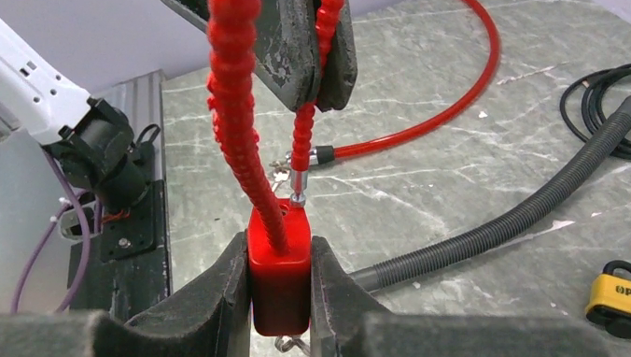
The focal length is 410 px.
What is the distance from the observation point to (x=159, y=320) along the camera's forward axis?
0.07 meters

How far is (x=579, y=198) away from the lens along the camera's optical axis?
44.0 centimetres

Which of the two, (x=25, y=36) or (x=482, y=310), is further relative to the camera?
(x=25, y=36)

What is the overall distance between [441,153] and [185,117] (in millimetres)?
400

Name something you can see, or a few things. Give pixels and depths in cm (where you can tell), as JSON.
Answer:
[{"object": "yellow padlock", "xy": [623, 299], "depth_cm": 34.2}, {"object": "red ribbed cable", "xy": [233, 103]}, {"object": "metal key ring", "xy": [290, 345]}]

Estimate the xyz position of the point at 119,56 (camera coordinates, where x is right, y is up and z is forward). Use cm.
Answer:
(-35.0, 21.6, 71.2)

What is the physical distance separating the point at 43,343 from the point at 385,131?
1.769 ft

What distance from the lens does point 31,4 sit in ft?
2.00

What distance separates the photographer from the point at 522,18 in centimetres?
65.9

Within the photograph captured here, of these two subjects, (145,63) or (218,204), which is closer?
(218,204)

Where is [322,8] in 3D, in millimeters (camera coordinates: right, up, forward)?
(2, 41, 100)

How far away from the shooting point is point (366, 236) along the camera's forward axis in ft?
1.49

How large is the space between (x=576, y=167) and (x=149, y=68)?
0.69 meters

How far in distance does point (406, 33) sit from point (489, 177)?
323mm

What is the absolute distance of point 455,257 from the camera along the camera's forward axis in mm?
403

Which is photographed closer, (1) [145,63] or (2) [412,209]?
(2) [412,209]

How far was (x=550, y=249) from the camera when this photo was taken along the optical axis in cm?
41.0

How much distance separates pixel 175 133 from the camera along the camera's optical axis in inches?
24.83
